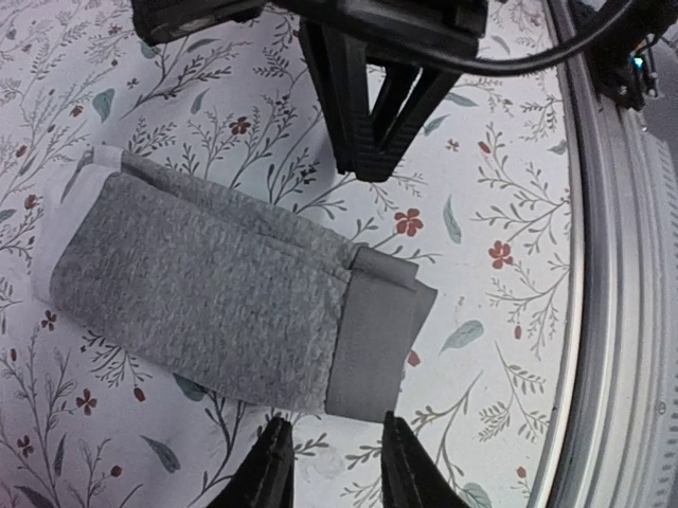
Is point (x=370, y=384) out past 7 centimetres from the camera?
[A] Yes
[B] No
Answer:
A
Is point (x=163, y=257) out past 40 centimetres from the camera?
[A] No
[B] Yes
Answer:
A
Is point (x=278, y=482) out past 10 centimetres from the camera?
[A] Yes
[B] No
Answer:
B
